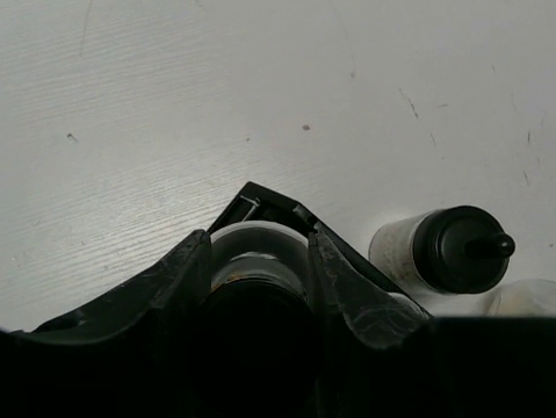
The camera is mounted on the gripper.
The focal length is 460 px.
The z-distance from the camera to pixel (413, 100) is 18 in.
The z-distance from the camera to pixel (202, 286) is 5 in.
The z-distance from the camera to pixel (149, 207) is 15 in.
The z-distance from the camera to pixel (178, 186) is 15 in.
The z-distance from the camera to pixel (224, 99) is 16 in.
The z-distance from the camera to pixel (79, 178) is 15 in.
